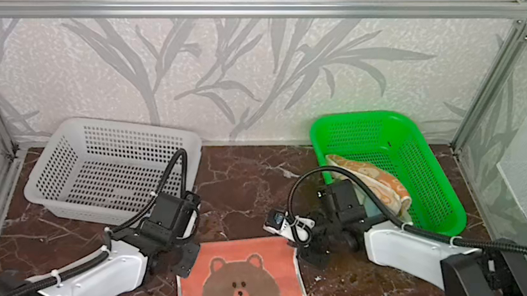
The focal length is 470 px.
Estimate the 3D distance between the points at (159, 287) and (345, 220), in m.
0.412
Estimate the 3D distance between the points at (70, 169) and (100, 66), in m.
0.261
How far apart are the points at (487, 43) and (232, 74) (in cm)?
57.7
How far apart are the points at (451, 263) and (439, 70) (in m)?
0.735
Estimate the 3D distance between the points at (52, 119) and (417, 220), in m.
0.929
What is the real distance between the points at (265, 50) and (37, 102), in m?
0.573
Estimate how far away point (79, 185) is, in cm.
115.0
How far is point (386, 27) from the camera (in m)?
1.035
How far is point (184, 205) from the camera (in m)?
0.756
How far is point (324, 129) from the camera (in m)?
1.192
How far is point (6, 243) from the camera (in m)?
1.054
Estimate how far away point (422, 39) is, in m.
1.056
